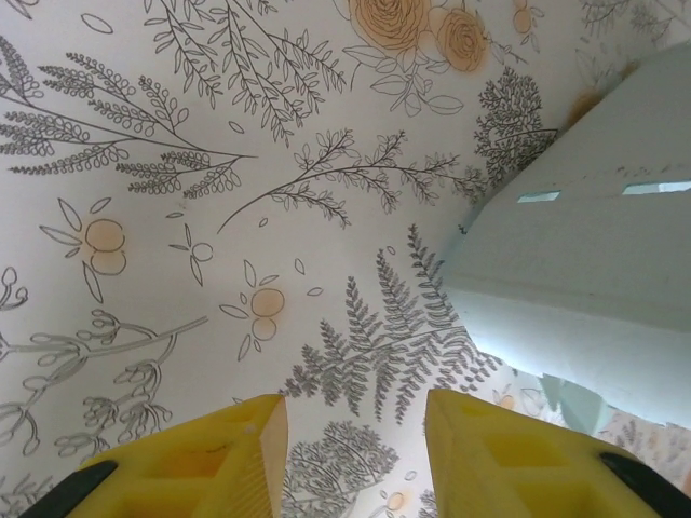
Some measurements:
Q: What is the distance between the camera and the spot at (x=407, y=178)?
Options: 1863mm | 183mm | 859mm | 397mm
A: 183mm
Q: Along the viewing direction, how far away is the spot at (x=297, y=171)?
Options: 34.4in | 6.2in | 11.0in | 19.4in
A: 6.2in
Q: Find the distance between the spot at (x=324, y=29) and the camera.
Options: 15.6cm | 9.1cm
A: 15.6cm
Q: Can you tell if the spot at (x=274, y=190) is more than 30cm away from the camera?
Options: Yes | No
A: No
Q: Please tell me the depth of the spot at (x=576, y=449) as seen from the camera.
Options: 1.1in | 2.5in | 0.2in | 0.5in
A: 2.5in
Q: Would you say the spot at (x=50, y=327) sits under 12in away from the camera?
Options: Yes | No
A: Yes
